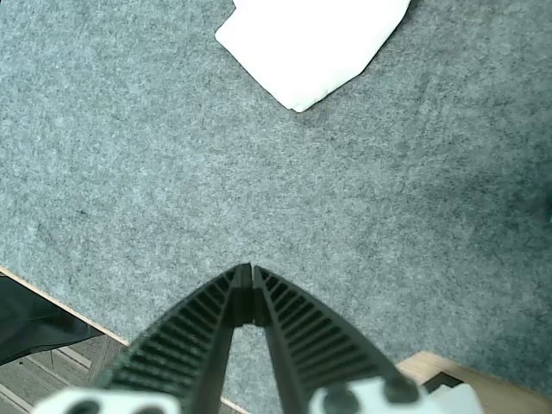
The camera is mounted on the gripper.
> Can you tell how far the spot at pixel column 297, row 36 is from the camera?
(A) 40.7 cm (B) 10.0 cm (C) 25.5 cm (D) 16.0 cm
(C) 25.5 cm
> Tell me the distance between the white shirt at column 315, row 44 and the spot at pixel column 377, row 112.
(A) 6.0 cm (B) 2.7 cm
(A) 6.0 cm
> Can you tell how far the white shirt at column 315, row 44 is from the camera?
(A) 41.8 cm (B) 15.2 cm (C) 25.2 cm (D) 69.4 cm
(C) 25.2 cm
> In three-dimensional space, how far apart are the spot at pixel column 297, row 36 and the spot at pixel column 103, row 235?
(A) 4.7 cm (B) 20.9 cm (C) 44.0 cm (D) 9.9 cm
(B) 20.9 cm
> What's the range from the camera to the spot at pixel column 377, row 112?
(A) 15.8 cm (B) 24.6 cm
(B) 24.6 cm
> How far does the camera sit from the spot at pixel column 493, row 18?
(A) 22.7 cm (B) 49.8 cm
(A) 22.7 cm
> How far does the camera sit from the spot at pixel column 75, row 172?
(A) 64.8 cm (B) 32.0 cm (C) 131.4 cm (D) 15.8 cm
(B) 32.0 cm
